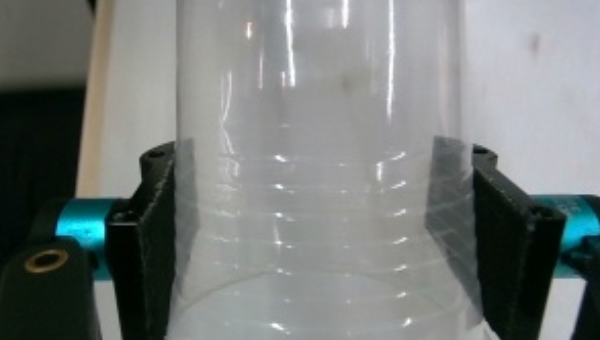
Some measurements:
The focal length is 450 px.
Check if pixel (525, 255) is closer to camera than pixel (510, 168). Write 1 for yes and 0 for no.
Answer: 1
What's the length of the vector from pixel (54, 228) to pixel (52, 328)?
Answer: 2.2 cm
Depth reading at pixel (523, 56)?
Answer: 27.4 cm
